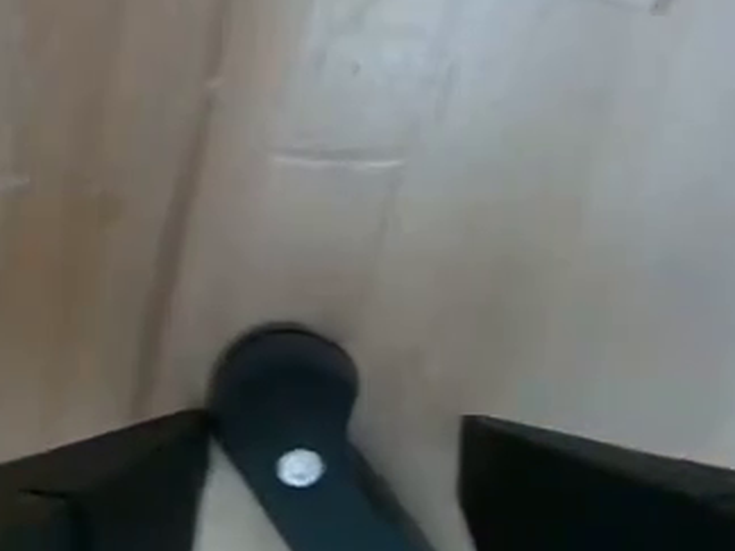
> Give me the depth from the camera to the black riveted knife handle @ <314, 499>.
8.9 centimetres
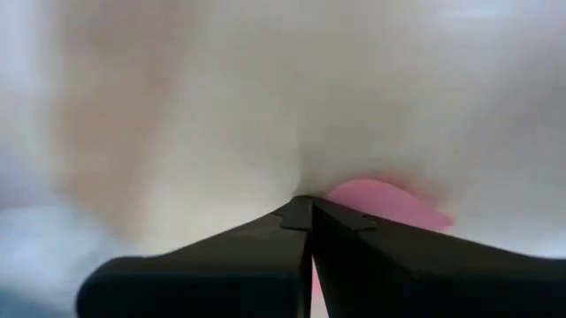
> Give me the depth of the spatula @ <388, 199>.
8.4 centimetres
